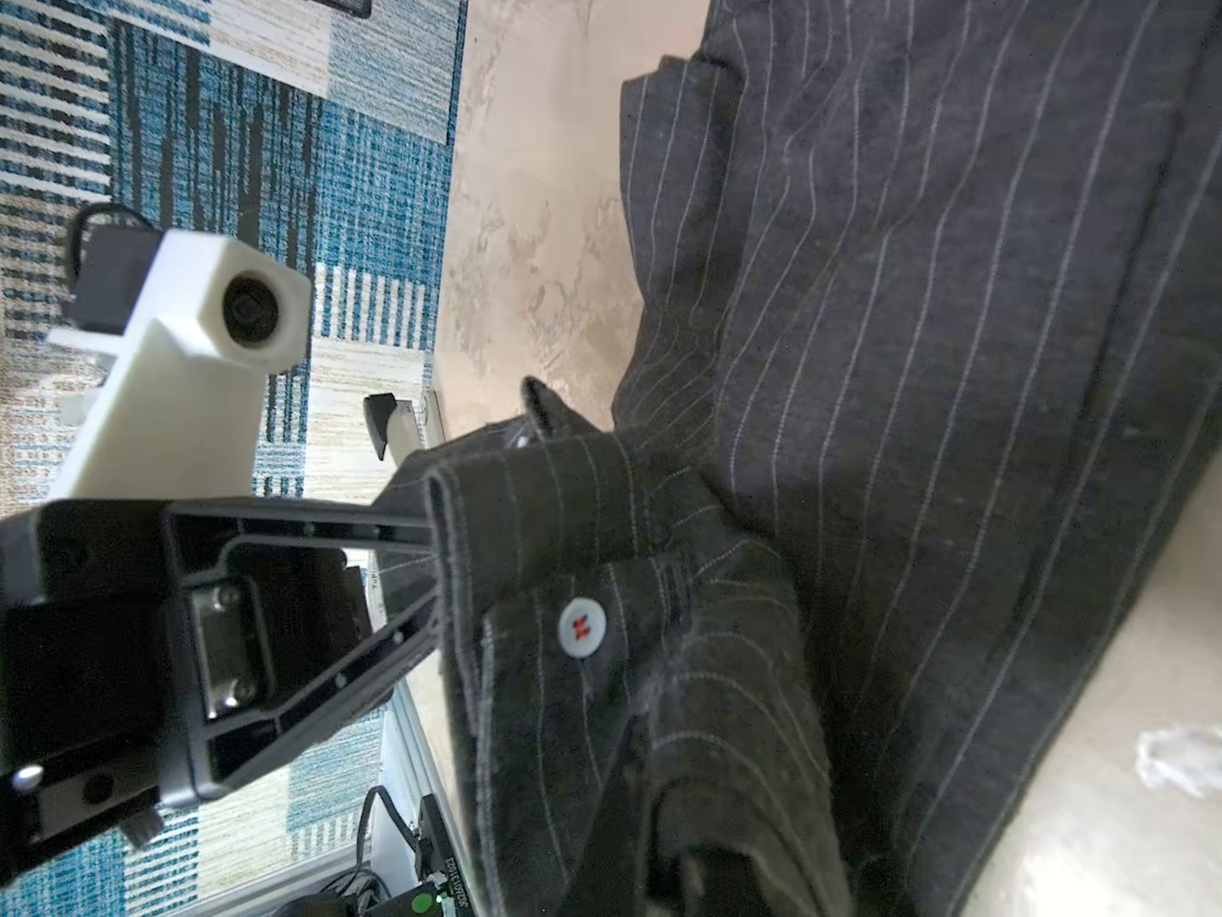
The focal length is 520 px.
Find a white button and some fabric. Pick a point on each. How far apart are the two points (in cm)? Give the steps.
White button: pixel (584, 621), depth ≈ 10.9 cm
Fabric: pixel (987, 223), depth ≈ 12.2 cm
Difference across the image ≈ 12.6 cm
Depth difference = 12.2 − 10.9 = 1.3 cm
Distance = √(difference across the image² + depth difference²) = √(12.6² + 1.3²) = 12.7 cm
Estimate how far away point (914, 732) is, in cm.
13.6
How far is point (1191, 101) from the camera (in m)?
0.10
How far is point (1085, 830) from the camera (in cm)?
11.4
